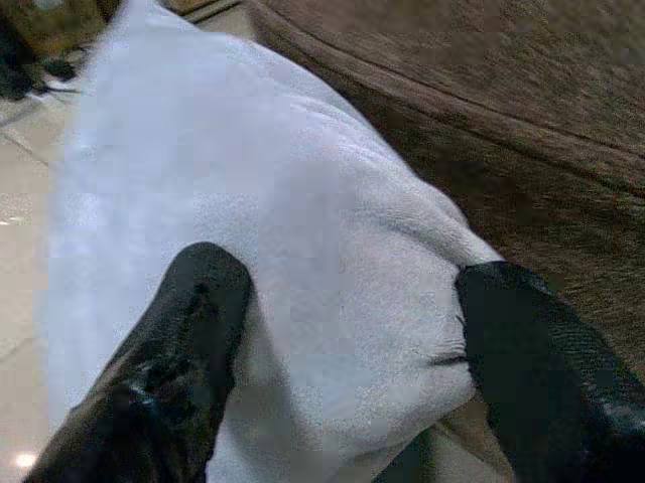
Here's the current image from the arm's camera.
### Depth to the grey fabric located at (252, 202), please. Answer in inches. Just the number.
3.9

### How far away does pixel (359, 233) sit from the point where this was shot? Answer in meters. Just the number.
0.097

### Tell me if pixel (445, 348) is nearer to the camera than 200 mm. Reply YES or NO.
YES

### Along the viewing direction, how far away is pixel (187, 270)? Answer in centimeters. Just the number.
8.2

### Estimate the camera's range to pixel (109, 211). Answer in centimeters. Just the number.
13.3

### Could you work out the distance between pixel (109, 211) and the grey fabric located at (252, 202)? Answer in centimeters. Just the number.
6.3

